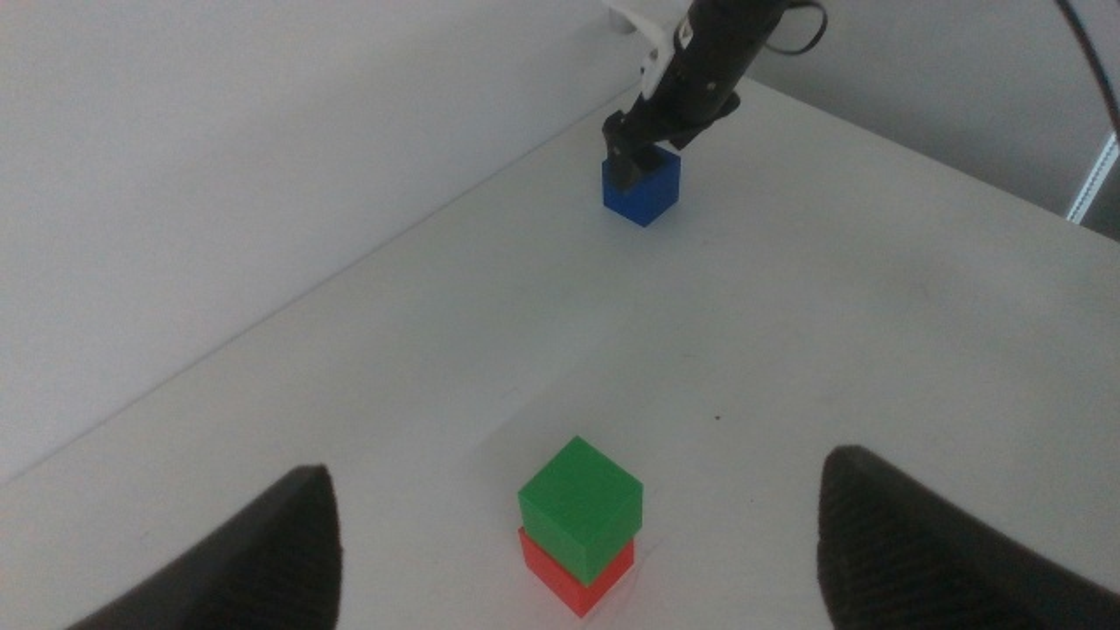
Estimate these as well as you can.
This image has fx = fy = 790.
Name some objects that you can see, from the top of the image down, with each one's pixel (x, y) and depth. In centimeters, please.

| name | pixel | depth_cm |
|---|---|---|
| green cube | [581, 508] | 42.0 |
| red cube | [580, 597] | 47.1 |

